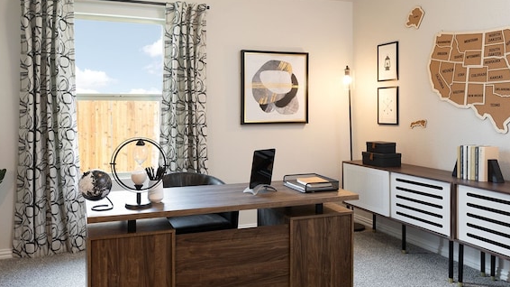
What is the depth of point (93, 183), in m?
2.391
